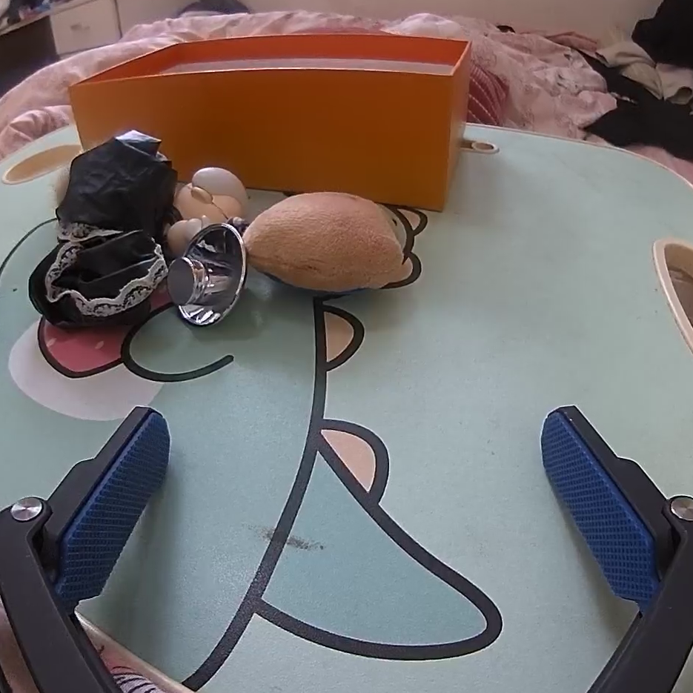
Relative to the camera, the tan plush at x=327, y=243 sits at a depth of 15.5 cm.
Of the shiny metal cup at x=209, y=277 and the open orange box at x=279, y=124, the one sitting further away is the open orange box.
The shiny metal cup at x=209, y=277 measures 3.5 cm across.
